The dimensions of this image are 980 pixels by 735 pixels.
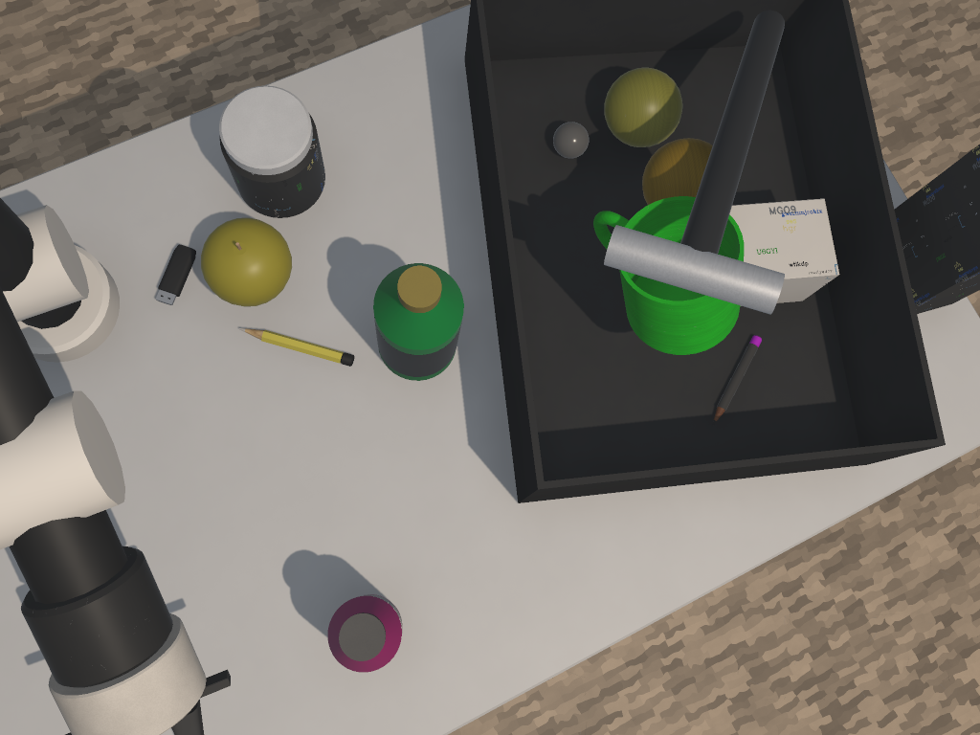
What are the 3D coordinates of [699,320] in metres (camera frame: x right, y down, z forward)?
(0.146, -0.033, 0.660)

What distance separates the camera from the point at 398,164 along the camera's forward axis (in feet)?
2.708

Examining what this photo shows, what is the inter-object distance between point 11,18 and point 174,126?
1091 mm

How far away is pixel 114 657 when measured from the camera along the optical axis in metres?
0.538

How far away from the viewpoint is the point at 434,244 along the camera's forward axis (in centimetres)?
81.2

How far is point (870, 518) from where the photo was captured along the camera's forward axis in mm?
1591

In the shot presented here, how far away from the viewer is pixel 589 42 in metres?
0.840

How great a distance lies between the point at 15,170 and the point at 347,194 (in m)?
1.051

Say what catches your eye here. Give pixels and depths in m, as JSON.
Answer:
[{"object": "plug", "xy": [176, 274], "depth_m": 0.777}, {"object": "bottle", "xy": [365, 633], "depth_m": 0.614}]

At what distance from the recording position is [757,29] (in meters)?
0.756

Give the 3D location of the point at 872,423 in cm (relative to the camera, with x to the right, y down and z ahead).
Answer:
(31.4, 4.6, 77.7)

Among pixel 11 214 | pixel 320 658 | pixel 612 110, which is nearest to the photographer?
pixel 11 214

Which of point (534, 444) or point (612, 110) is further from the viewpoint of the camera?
point (612, 110)

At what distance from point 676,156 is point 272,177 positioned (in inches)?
12.05

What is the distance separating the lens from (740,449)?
0.792 m

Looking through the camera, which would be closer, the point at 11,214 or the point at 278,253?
the point at 11,214

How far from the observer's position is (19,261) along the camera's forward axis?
634 mm

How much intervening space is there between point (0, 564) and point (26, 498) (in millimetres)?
268
